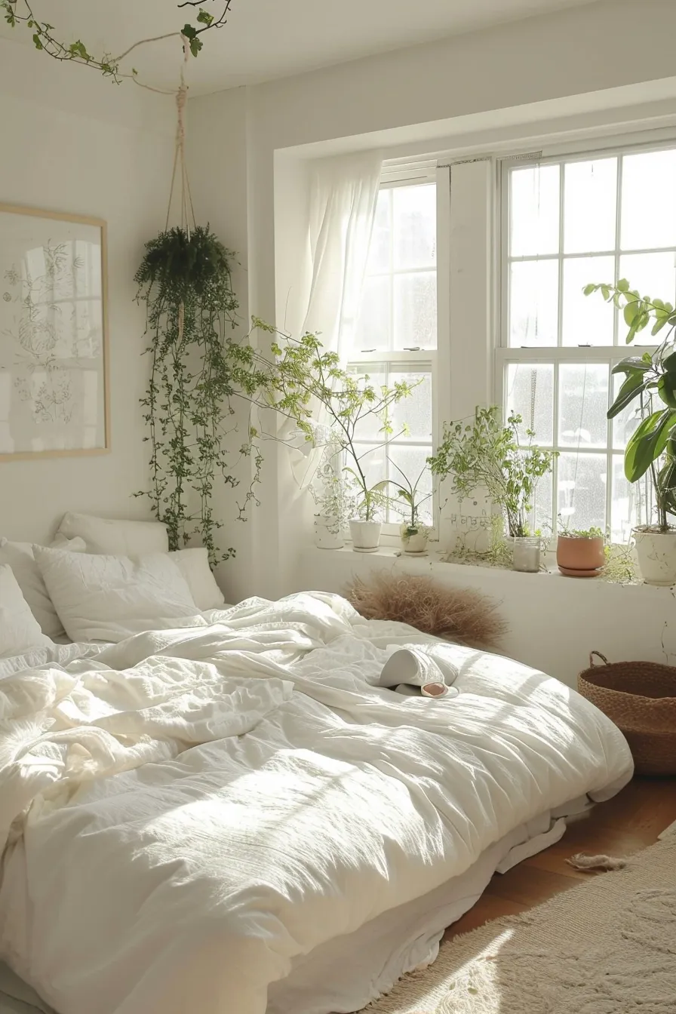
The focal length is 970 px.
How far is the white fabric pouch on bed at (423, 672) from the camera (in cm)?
316.4
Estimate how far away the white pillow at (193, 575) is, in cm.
446.5
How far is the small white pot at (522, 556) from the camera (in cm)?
419.1
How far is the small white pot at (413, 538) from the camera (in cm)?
458.6
